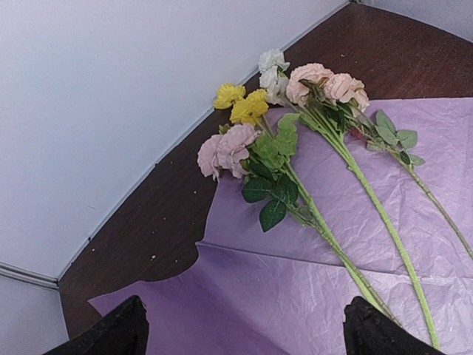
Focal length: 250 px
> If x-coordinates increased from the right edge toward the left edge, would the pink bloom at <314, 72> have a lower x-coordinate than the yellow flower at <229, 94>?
Yes.
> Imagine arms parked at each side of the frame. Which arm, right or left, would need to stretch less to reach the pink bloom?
Right.
